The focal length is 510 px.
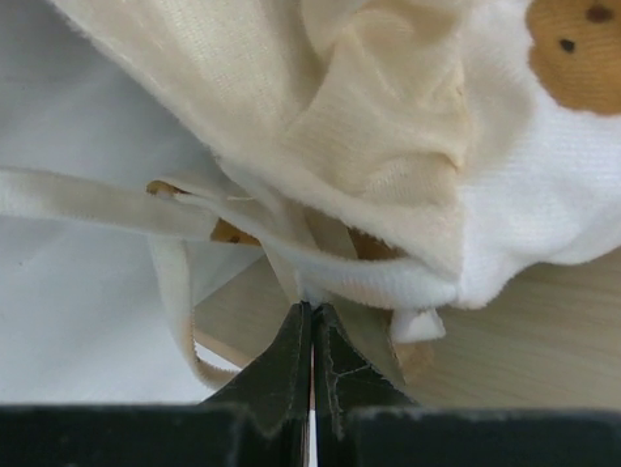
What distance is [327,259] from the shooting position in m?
0.104

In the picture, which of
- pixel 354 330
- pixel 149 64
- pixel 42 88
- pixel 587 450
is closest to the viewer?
pixel 587 450

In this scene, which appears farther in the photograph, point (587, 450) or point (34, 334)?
point (34, 334)

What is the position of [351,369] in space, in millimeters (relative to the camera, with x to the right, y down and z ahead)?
(8, 25, 94)

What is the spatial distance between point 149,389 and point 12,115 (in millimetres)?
120

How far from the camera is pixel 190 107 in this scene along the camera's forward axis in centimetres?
8.8

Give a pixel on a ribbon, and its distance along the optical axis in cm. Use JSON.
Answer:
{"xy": [59, 195], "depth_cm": 11.8}

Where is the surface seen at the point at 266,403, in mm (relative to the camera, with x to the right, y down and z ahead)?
(-7, 26, 77)

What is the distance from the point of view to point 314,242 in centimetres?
11.2

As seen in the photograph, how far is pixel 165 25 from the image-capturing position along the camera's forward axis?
0.091 m

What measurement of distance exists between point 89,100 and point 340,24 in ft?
0.446

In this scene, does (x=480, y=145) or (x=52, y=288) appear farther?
(x=52, y=288)

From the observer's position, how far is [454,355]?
0.143 metres

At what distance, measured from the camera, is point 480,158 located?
0.100 meters

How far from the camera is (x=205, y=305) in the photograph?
0.226 m

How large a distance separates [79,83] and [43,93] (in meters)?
0.013

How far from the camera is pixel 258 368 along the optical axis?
9.5cm
